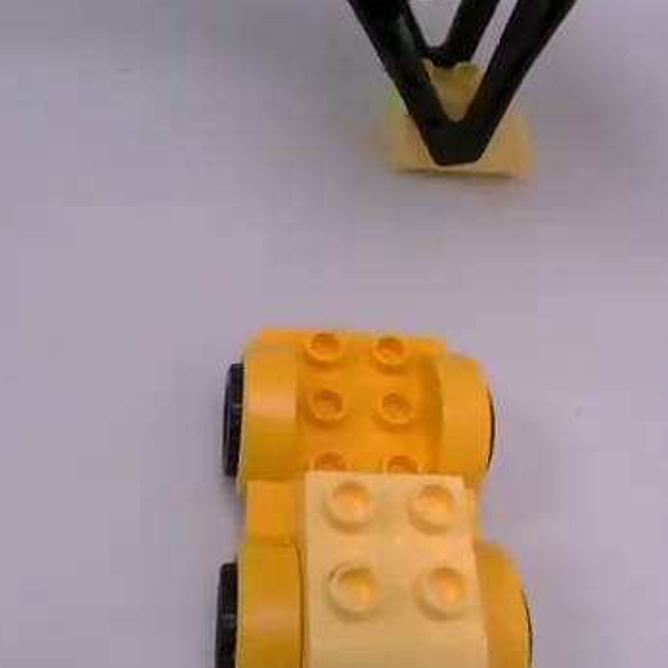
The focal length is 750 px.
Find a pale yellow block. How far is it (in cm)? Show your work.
Pixel: (397, 645)
Edges: (304, 614), (482, 617)
Size in the image = sqrt((482 - 304)^2 + (617 - 614)^2) = 178 px
Actual size: about 3.2 cm
Distance from the camera = focal length * actual size / size in the image = 750 * 3.2 / 178 = 13.5 cm
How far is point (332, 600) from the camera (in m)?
0.129
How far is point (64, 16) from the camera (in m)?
0.274
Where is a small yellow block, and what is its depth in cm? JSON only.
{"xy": [508, 154], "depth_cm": 26.0}
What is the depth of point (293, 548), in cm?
14.7
